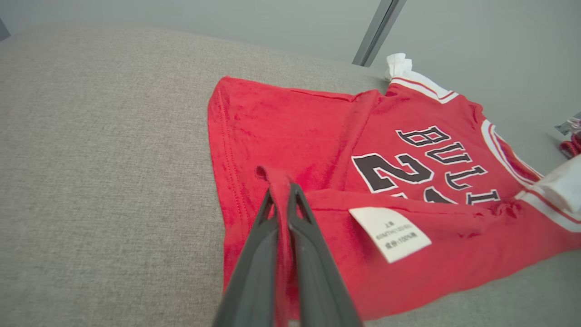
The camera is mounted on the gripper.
What depth does the camera see the spot at column 210, row 53 at? (in m)
=> 0.295
What depth does the camera see the spot at column 53, row 114 at? (in m)
=> 0.181
What depth does the camera see the spot at column 523, row 255 at? (in m)
=> 0.194
What depth does the camera see the spot at column 101, row 45 at? (in m)
=> 0.261
What depth does the camera see the spot at column 332, row 152 at? (in m)
=> 0.216
What depth does the camera see the spot at column 428, row 139 at? (in m)
=> 0.262
